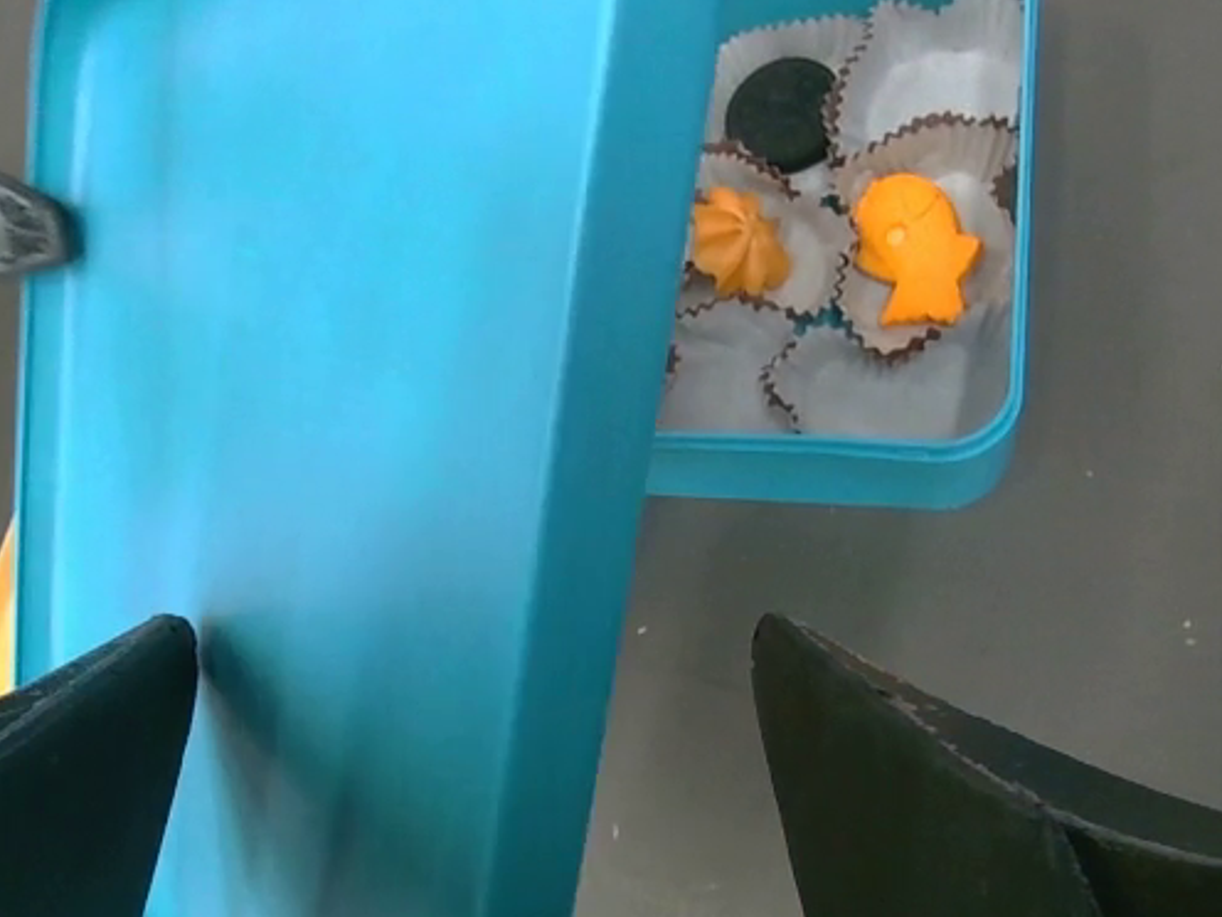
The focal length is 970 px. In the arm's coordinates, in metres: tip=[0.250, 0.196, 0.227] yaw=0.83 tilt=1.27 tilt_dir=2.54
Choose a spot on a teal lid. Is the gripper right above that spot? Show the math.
Teal lid: at (368, 151)
Where the gripper would land: (473, 637)
Gap right in the image ≈ 0.012 m (measured parallel to the ground, though from here the point appears left of the landing spot)
Gap up in the image ≈ 0.046 m
Image right, in the arm's axes = (cos(yaw), sin(yaw)) = (cos(0.83), sin(0.83)) = (0.675, 0.738)
Image up, in the arm's axes = (-sin(yaw), cos(yaw)) = (-0.738, 0.675)
Move = gap right * image right + gap up * image up = 0.012 * (0.675, 0.738) + 0.046 * (-0.738, 0.675) = (-0.026, 0.040) m
New position = tip + move = (0.250, 0.196) + (-0.026, 0.040) = (0.224, 0.236) m
Length of the move = sqrt((-0.026)^2 + 0.040^2) = 0.048 m
Lined up (within 0.02 m)? 0.048 >= 0.02, so no
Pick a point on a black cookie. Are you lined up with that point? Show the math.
Black cookie: at (774, 117)
Where the gripper would land: (473, 637)
Gap right in the image ≈ 0.041 m
Gap up in the image ≈ 0.240 m
Image right, in the arm's axes = (cos(yaw), sin(yaw)) = (cos(0.83), sin(0.83)) = (0.675, 0.738)
Image up, in the arm's axes = (-sin(yaw), cos(yaw)) = (-0.738, 0.675)
Move = gap right * image right + gap up * image up = 0.041 * (0.675, 0.738) + 0.240 * (-0.738, 0.675) = (-0.149, 0.192) m
New position = tip + move = (0.250, 0.196) + (-0.149, 0.192) = (0.101, 0.388) m
Length of the move = sqrt((-0.149)^2 + 0.192^2) = 0.243 m
Lined up (within 0.02 m)? 0.243 >= 0.02, so no
